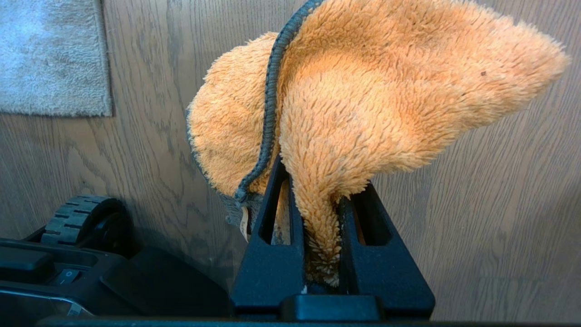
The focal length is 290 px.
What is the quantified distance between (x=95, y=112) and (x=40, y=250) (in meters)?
0.218

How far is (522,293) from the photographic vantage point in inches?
21.90

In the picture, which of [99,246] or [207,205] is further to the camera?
[207,205]

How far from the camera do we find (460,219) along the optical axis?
51.5cm

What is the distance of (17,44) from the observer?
1.403ft

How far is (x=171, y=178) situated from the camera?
50.5 centimetres

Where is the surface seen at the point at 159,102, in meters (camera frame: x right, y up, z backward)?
(-0.210, 0.097, -0.465)

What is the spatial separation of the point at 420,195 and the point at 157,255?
17.94 inches

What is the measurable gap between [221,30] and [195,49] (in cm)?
4.9

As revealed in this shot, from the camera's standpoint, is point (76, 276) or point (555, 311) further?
point (555, 311)

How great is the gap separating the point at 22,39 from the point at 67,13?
0.266 feet

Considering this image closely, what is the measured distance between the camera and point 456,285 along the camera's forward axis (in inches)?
22.16

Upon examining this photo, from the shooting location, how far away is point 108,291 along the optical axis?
1.035 feet

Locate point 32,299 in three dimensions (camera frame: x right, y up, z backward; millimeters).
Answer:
(-259, -136, -290)

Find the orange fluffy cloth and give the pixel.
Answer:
(372,96)

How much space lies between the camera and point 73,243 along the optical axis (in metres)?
0.401

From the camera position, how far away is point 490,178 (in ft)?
1.593

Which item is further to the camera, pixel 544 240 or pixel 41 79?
pixel 544 240
